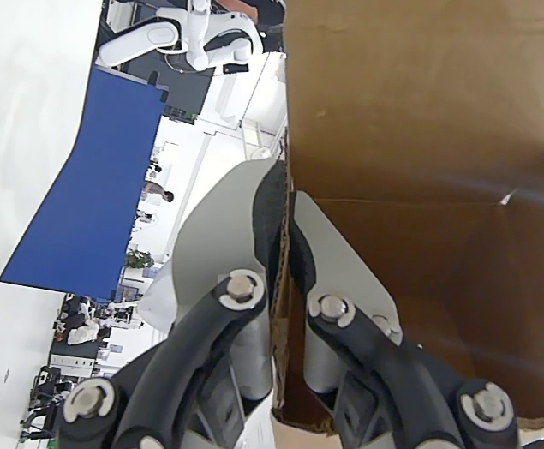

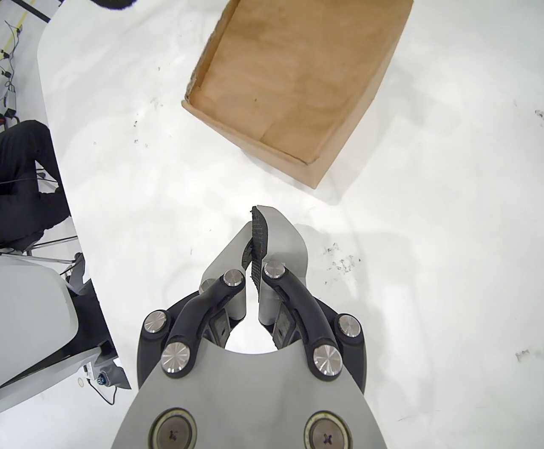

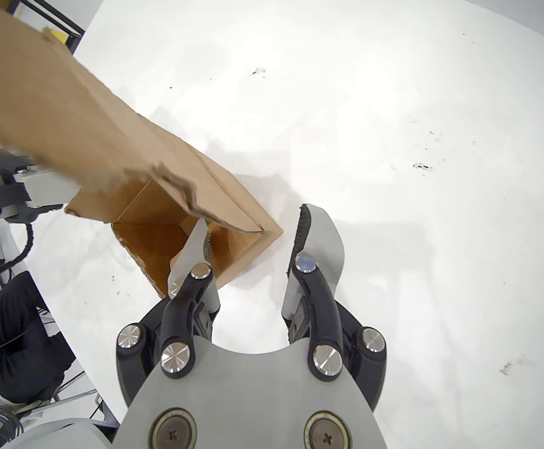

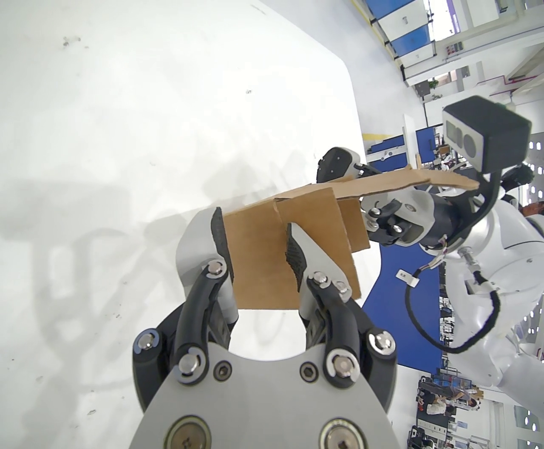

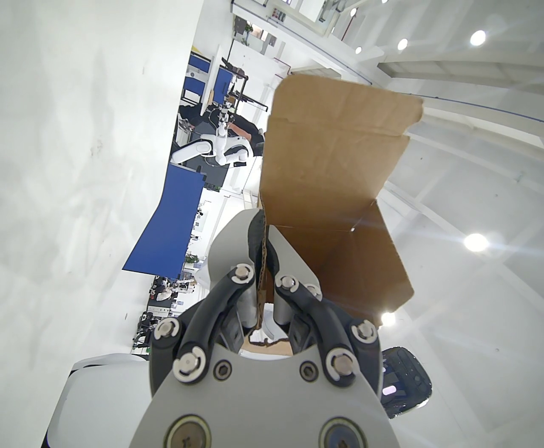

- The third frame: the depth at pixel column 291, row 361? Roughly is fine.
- 6 cm.
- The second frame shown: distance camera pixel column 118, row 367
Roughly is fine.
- 68 cm.
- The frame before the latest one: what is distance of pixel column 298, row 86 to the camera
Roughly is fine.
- 33 cm.
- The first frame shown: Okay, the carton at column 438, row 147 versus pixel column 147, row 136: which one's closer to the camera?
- The carton at column 438, row 147.
